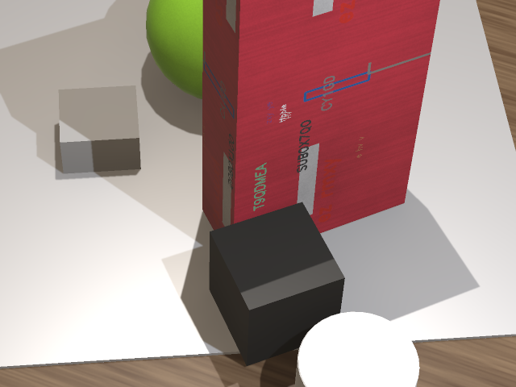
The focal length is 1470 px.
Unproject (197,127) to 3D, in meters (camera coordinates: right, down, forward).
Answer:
(-0.029, -0.032, 0.705)

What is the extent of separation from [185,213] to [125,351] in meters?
0.078

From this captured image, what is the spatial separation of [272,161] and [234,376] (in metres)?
0.093

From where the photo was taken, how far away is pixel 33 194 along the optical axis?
0.677 metres

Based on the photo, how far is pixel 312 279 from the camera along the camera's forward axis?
1.967 ft

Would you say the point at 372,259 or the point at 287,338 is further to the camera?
the point at 372,259

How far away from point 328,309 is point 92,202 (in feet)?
0.425

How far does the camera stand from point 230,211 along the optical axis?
0.630m

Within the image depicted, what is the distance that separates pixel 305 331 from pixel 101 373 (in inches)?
3.48

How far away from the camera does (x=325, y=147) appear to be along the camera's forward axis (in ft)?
2.027

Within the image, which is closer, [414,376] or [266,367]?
[414,376]

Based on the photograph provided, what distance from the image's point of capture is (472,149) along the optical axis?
70.2 centimetres

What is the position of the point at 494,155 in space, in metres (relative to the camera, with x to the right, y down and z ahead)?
(0.113, -0.018, 0.700)

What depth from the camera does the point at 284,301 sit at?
0.595 meters

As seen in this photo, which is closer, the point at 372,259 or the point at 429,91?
the point at 372,259

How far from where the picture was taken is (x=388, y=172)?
0.654 m

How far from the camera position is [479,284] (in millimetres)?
653

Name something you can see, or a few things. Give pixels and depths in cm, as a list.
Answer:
- block (99, 129): 67.3 cm
